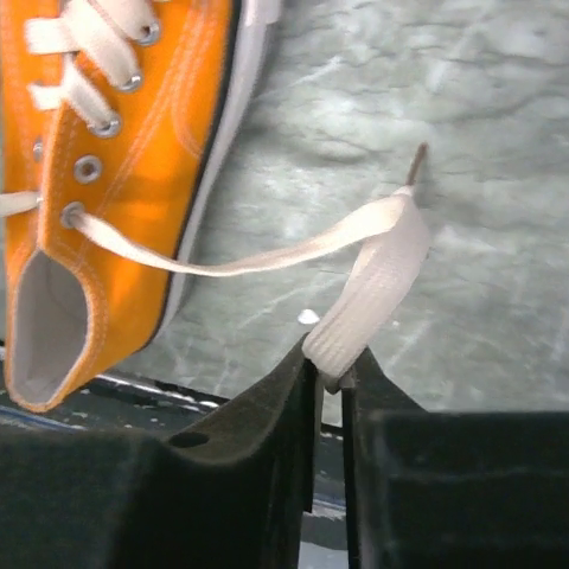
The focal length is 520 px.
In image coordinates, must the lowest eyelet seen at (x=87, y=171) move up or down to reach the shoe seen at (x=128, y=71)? up
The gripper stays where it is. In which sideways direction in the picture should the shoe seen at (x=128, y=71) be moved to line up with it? right
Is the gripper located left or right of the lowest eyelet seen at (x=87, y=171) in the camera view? right
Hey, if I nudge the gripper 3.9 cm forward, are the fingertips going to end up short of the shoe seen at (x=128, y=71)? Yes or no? yes
